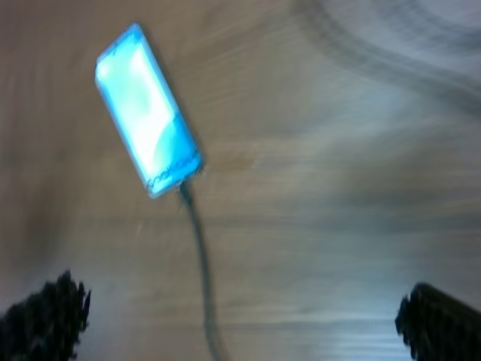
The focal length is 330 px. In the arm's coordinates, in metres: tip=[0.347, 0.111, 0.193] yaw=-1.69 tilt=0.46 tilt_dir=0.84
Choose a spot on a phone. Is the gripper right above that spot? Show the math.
Phone: pixel (135, 90)
Spot straight below the gripper: (340, 182)
Offset right in the picture ≈ -0.211 m
Offset up in the picture ≈ 0.082 m
Picture right, in the arm's axes = (cos(yaw), sin(yaw)) = (cos(-1.69), sin(-1.69)) = (-0.119, -0.993)
Picture up, in the arm's axes = (-sin(yaw), cos(yaw)) = (0.993, -0.119)
Move = offset right × picture right + offset up × picture up = -0.211 × (-0.119, -0.993) + 0.082 × (0.993, -0.119) = (0.107, 0.200) m
Goal = tip + move = (0.347, 0.111) + (0.107, 0.200) = (0.454, 0.311) m
Length of the move = √(0.107² + 0.200²) = 0.227 m
Lined up (within 0.02 m)? 0.227 ≥ 0.02, so no
